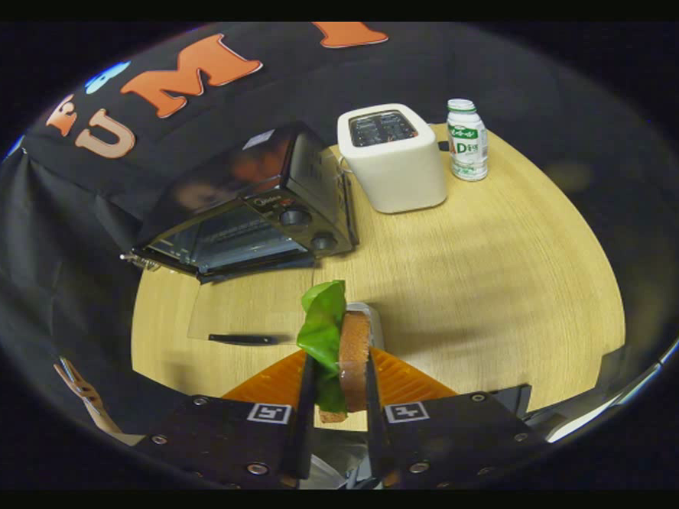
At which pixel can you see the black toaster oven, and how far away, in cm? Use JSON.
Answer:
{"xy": [260, 199], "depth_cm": 24.1}

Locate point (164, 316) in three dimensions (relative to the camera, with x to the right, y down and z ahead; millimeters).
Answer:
(-434, 172, 478)

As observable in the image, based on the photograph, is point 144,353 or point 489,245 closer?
point 489,245

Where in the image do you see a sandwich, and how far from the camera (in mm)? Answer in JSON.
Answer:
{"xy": [353, 351], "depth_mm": 125}

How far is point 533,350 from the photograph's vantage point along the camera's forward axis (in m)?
0.196

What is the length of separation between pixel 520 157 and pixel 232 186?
507 millimetres

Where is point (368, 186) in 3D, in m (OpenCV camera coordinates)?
(0.041, -0.108, 0.328)

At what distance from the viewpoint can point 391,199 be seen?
0.347 meters

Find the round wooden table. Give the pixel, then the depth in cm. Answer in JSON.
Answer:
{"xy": [501, 286], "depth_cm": 25.8}

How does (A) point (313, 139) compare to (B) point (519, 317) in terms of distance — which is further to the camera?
(A) point (313, 139)

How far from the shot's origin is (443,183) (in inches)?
12.86

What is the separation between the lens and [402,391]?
8.6 centimetres

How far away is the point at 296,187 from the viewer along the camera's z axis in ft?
0.809

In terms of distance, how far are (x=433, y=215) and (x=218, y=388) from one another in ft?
1.576

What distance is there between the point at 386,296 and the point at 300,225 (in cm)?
15.0

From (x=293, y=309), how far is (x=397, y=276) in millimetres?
161

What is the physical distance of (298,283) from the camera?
0.375m

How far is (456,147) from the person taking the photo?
31.2 centimetres

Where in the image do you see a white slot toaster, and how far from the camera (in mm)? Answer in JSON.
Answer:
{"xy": [394, 165], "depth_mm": 289}

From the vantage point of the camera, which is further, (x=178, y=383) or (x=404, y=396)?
(x=178, y=383)

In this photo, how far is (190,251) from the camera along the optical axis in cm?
43.1

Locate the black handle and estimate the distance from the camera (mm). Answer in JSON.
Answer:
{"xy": [241, 338], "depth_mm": 348}
